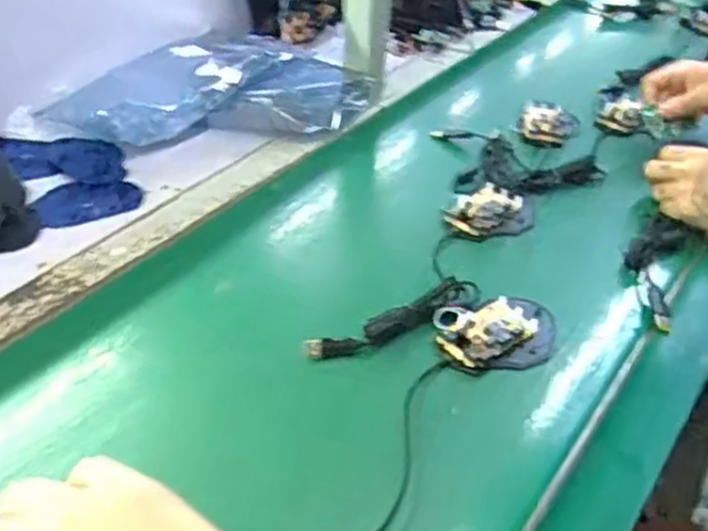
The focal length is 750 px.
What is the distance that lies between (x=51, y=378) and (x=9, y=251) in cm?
17.9

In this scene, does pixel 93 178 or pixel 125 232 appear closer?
pixel 125 232

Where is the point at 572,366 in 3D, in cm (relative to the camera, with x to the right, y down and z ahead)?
(18.3, 8.4, 62.5)

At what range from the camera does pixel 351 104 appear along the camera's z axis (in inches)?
36.45

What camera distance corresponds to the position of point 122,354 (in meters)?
0.60

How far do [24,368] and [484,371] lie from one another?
0.36 metres

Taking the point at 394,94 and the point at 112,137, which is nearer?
the point at 112,137

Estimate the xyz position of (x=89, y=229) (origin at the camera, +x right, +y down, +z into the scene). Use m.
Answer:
(-0.257, -0.035, 0.731)

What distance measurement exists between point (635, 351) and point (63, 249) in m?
0.52

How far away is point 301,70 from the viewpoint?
940mm

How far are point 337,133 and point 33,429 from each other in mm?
500

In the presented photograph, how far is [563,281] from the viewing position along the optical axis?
716 mm

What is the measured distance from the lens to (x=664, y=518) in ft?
2.55

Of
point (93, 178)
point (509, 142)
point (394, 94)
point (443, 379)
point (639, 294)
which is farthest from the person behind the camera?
point (394, 94)

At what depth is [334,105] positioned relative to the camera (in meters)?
0.93

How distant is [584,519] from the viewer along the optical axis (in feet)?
1.62

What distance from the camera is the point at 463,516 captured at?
50.1cm

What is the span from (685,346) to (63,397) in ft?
1.65

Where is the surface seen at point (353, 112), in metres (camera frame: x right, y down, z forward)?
(-0.001, -0.188, 0.920)

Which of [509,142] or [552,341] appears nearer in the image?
[552,341]

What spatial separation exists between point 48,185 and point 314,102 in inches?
13.05

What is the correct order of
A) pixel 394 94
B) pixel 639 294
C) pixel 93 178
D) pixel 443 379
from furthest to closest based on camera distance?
pixel 394 94 → pixel 93 178 → pixel 639 294 → pixel 443 379

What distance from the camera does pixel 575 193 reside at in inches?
32.71
